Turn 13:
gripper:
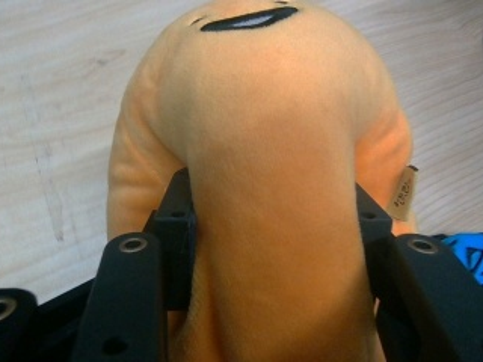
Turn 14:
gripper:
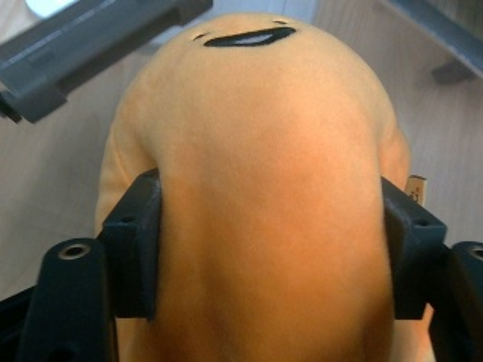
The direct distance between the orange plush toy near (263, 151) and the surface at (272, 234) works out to 0.02 meters.
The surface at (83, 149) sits 0.23 meters from the camera.
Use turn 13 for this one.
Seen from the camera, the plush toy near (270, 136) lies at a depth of 0.08 meters.
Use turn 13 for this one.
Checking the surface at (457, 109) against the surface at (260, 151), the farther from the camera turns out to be the surface at (457, 109).
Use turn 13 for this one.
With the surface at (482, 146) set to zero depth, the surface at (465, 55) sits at 0.04 meters.
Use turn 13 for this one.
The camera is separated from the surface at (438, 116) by 0.25 meters.
